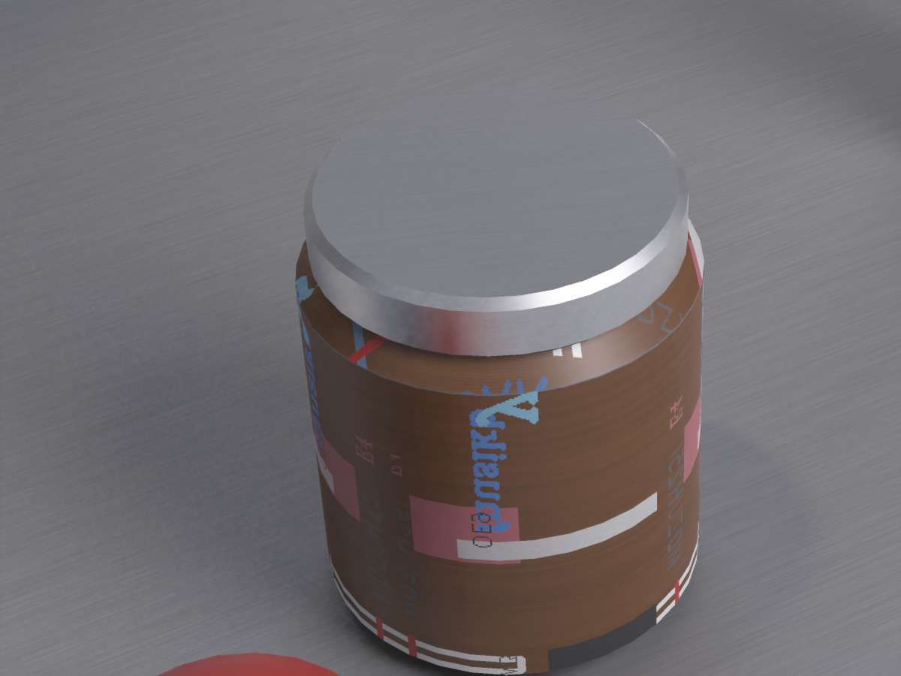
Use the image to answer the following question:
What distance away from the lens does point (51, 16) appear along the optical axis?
736mm

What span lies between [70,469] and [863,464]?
0.20 meters

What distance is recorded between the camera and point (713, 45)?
0.70 metres

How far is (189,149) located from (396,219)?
0.23m

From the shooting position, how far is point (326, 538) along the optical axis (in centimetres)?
51.4

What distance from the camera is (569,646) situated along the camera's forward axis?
1.592ft

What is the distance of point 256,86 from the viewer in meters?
0.69

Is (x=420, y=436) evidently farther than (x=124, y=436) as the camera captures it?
No

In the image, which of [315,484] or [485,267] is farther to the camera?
[315,484]

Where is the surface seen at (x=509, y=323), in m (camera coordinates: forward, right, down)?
(0.432, 0.011, -0.003)

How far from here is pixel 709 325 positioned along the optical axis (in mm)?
590

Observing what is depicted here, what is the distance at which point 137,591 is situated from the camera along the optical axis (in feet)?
1.72

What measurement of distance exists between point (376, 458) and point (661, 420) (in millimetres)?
60

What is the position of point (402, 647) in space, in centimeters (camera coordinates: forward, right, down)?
(49.5, -1.1, 6.9)

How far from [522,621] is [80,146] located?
0.26 m

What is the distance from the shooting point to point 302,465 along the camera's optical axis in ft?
1.82

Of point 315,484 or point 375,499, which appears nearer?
point 375,499
